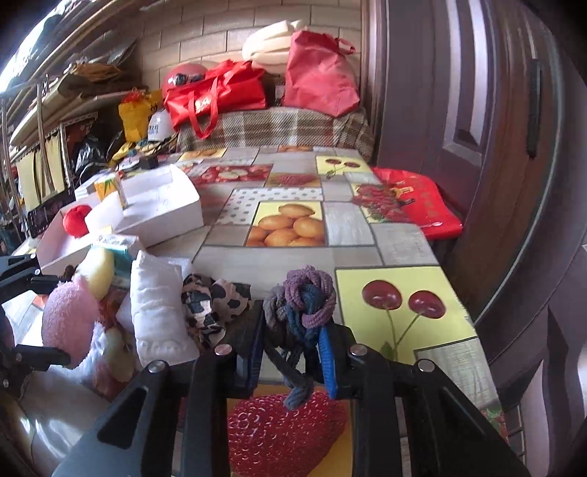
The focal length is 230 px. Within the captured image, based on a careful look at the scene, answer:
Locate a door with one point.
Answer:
(477,147)

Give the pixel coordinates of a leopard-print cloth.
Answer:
(213, 301)

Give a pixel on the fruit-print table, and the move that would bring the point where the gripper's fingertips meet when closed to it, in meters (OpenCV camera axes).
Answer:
(349, 220), offset (0.079, -0.075, 0.174)

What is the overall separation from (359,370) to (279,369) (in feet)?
0.145

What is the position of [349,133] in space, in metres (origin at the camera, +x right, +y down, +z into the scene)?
(0.190, -0.375, 0.653)

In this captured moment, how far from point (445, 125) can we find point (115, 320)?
862 mm

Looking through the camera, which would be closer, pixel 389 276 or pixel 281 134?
pixel 389 276

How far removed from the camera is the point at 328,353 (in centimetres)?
7.9

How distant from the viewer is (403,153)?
0.674m

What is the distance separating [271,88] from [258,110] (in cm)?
18.1

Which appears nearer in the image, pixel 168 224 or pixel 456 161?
pixel 168 224

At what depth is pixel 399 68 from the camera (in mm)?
499

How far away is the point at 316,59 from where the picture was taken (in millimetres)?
558

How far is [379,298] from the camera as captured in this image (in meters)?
0.195

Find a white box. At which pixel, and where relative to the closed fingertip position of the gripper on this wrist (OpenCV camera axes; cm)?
(161,206), offset (-23.1, -11.3, 22.3)

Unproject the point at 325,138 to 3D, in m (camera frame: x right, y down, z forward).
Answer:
(0.113, -0.361, 0.678)

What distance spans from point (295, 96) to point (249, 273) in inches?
26.85

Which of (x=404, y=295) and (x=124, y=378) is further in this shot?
(x=404, y=295)

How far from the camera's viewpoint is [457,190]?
487 millimetres

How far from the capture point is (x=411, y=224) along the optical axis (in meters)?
0.287

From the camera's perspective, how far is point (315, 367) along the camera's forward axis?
0.100 meters
